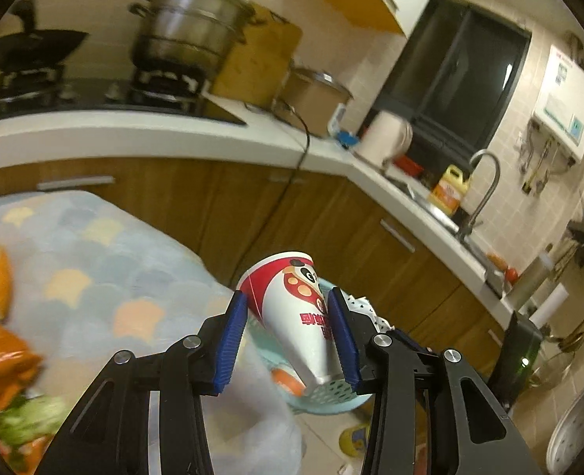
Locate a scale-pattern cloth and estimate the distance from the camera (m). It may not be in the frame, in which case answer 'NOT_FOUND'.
(93, 275), 0.191 m

